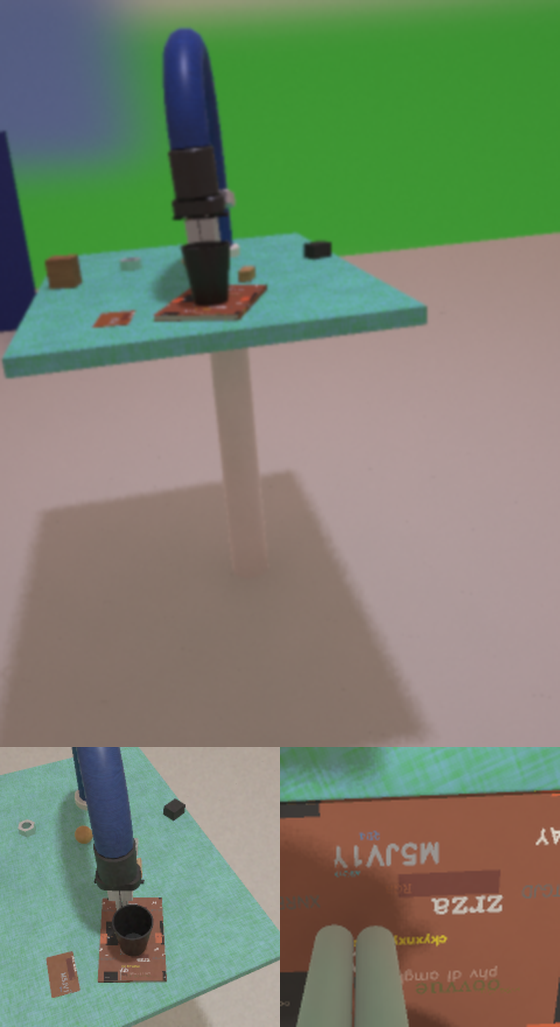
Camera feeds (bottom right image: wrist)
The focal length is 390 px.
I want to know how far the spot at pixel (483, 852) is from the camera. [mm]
137 mm
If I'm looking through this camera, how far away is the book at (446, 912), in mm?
142 mm
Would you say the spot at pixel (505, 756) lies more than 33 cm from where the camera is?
no
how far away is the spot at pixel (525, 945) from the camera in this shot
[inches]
6.0 in
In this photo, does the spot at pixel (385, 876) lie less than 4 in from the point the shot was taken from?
no
